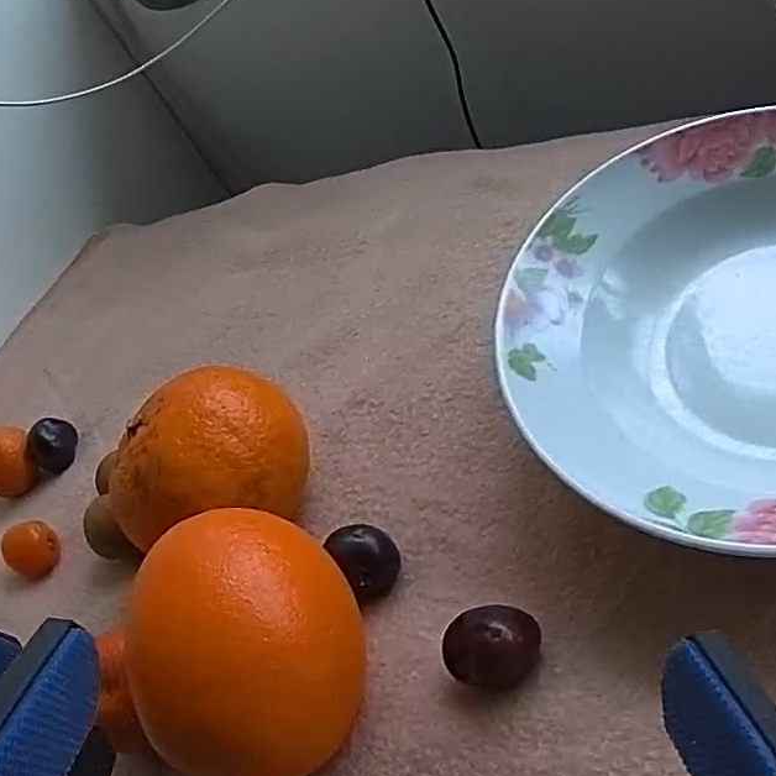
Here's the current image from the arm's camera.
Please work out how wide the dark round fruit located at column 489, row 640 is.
Around 0.9 inches across.
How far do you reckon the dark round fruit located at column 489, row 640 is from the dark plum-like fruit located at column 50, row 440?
Straight line: 10.4 inches.
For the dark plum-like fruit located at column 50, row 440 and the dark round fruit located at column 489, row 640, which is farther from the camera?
Looks like the dark plum-like fruit.
